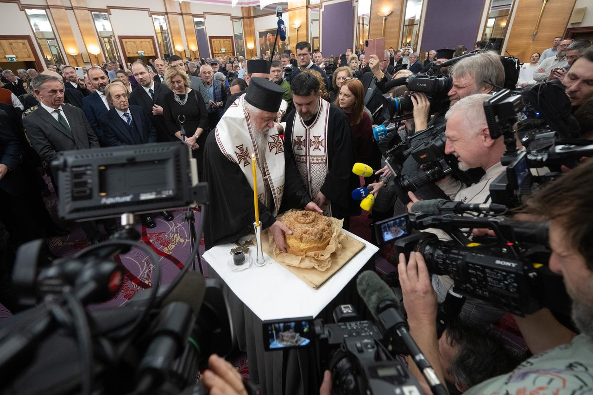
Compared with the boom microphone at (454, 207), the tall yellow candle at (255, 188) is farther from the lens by 10 inches.
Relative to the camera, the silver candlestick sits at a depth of 46 inches.
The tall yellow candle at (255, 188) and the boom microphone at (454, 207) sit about 23 inches from each other.
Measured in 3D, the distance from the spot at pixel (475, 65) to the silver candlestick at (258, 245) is 45 inches.
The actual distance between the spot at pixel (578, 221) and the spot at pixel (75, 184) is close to 33 inches.
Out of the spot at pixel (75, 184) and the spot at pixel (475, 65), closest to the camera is the spot at pixel (75, 184).
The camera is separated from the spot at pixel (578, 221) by 22 inches.
